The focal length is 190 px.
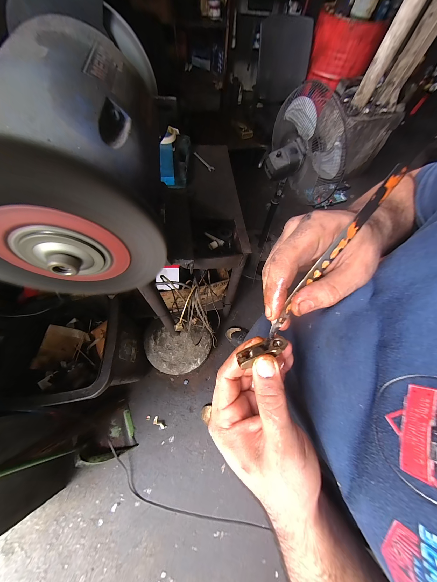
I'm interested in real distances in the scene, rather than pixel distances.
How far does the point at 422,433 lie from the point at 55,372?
1.15m

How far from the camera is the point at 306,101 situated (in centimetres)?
80.5

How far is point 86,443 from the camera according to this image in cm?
102.1

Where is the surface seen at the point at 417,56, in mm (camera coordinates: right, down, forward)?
(1473, -1735, 1432)

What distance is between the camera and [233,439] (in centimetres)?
14.4

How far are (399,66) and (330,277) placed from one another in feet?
8.32

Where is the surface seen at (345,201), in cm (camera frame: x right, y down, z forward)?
(132.3, -94.1, 202.3)

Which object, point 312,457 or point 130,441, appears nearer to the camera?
point 312,457

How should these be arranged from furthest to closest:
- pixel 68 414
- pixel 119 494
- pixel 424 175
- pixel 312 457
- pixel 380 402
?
pixel 119 494 → pixel 68 414 → pixel 424 175 → pixel 380 402 → pixel 312 457

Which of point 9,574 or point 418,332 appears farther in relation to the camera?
point 9,574

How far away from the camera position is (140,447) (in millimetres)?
1097

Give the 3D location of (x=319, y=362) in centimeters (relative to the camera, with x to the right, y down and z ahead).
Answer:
(11.1, 7.8, 21.1)

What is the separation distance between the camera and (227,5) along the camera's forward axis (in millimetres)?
1678

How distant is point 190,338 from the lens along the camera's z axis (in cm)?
105.4

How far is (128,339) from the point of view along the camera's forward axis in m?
0.95

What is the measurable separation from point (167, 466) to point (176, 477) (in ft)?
0.23

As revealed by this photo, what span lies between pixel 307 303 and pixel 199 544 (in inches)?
60.57

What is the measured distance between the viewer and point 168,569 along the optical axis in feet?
3.15

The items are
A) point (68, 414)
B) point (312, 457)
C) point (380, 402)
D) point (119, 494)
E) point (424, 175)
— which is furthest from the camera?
point (119, 494)

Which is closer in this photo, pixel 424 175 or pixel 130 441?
pixel 424 175

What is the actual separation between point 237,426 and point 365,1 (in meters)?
2.77

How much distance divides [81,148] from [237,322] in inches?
52.17

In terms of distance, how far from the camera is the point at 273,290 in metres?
0.14
